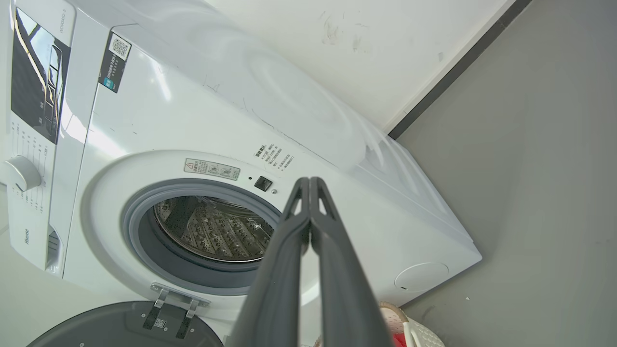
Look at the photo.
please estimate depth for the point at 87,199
Estimated at 39.4 cm.
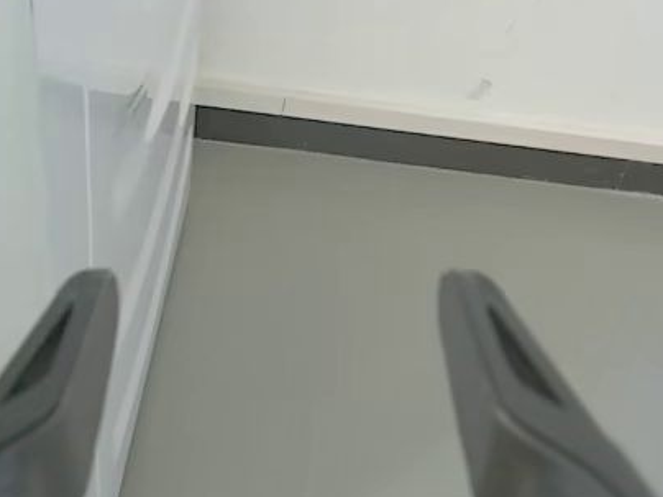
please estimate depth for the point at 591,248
Estimated at 89.0 cm.
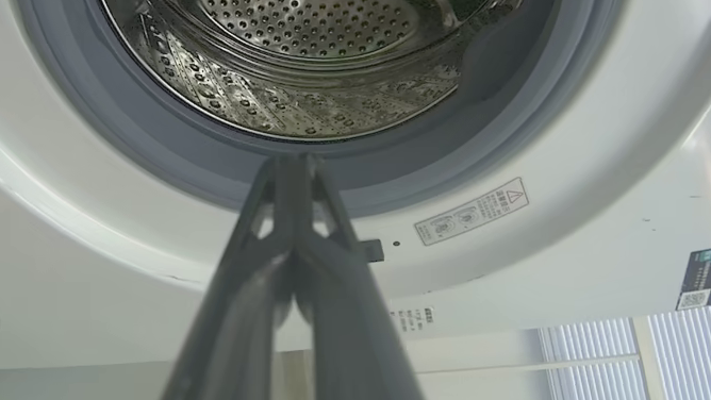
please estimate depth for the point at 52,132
Estimated at 34.7 cm.
